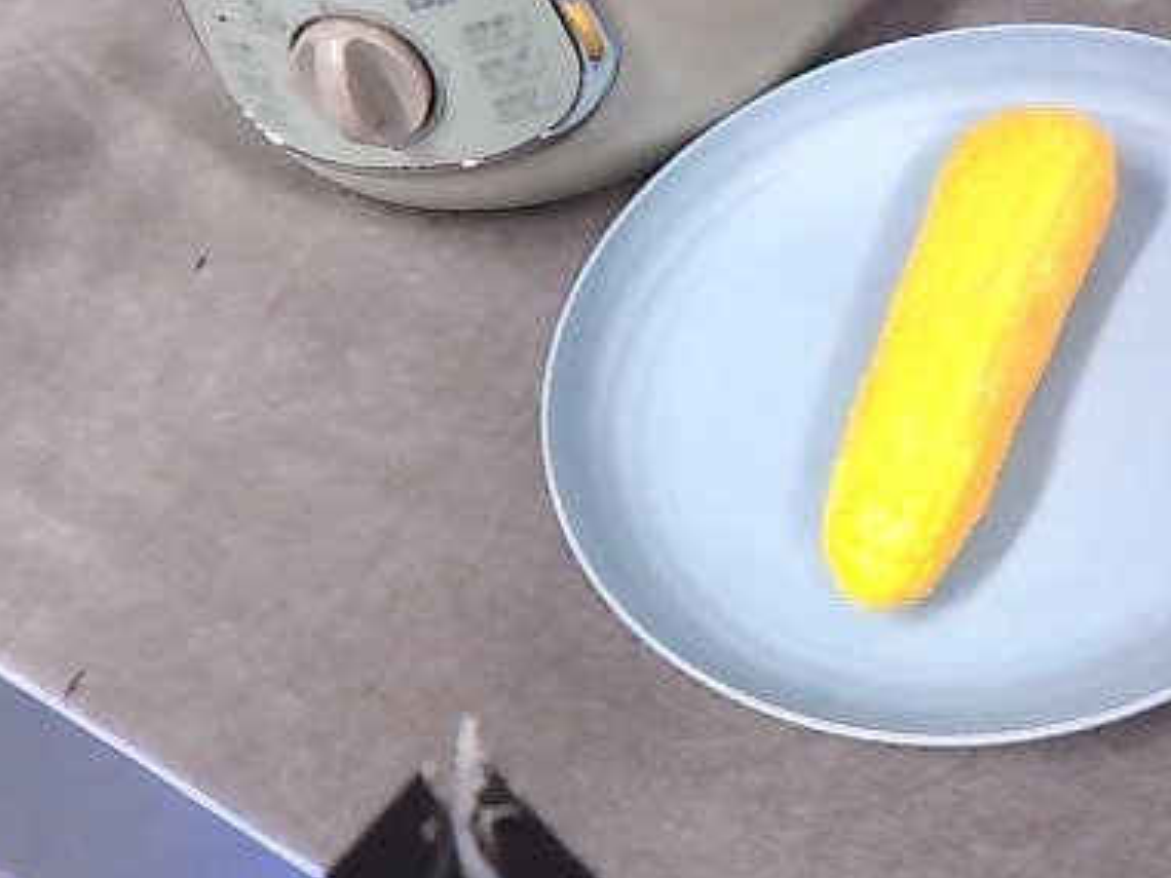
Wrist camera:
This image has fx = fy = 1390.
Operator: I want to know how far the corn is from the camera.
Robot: About 32.0 cm.
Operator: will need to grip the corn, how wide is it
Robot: About 3.6 cm.
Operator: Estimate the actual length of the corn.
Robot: About 12.9 cm.
